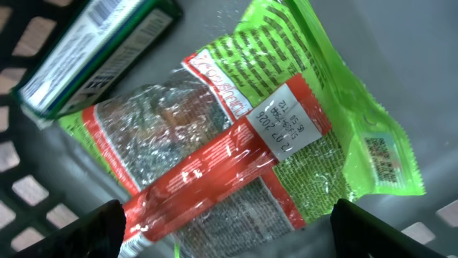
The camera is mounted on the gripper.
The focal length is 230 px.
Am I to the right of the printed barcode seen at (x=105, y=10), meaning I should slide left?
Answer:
Yes
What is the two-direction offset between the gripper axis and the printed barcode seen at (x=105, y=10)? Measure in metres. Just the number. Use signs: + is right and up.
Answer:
-0.059, 0.075
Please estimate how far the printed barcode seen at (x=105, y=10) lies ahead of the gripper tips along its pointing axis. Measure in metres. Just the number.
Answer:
0.053
